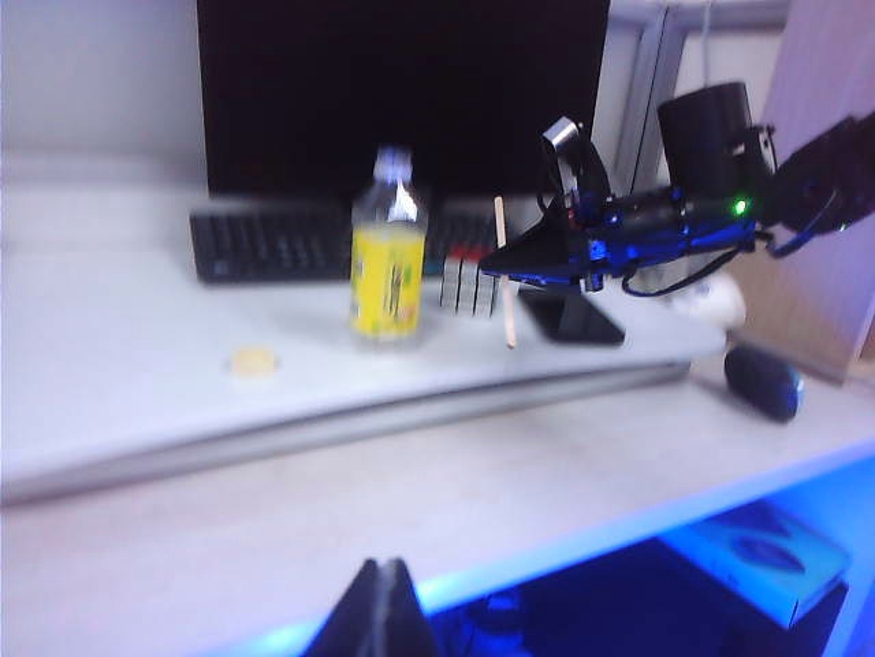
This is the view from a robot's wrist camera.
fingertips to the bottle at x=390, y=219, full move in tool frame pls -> 0.044 m to the left, then 0.090 m down, then 0.430 m forward.
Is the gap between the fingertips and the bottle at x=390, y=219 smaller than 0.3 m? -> No.
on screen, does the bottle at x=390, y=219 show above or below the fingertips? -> Above.
